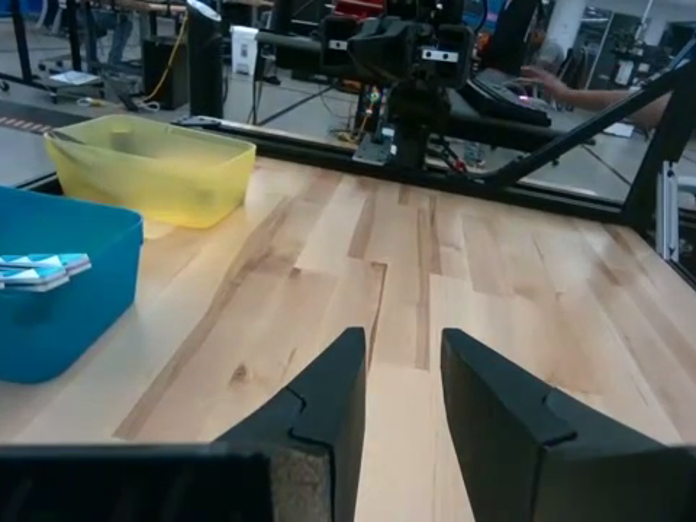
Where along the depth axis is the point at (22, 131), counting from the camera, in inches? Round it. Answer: Estimated at 127 in.
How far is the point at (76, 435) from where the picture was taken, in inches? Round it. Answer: Roughly 10 in.
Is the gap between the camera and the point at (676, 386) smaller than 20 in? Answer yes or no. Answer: Yes
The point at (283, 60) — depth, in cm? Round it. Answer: The camera is 108 cm from the point at (283, 60).
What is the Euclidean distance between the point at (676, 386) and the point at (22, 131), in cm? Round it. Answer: About 389 cm.
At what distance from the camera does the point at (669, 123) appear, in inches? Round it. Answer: The camera is 25 in from the point at (669, 123).
